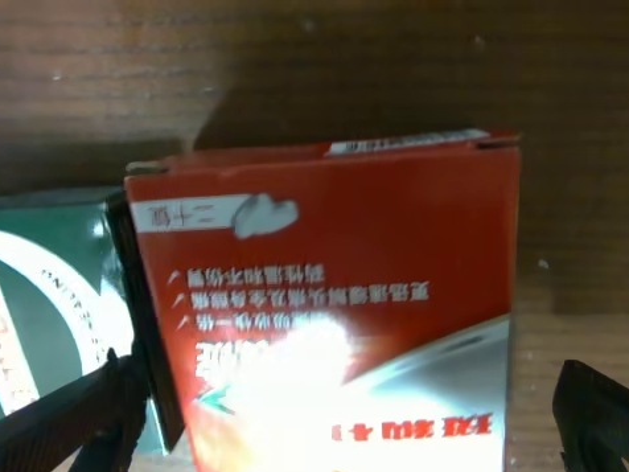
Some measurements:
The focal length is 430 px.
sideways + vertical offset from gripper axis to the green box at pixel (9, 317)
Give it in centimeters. 7.4 cm left, 1.7 cm up
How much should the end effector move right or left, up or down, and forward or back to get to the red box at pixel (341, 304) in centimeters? 0.1 cm left, 2.5 cm up, 0.2 cm back
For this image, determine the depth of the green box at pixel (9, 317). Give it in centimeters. 9.2 cm
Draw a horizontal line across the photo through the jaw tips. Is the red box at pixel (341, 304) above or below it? above
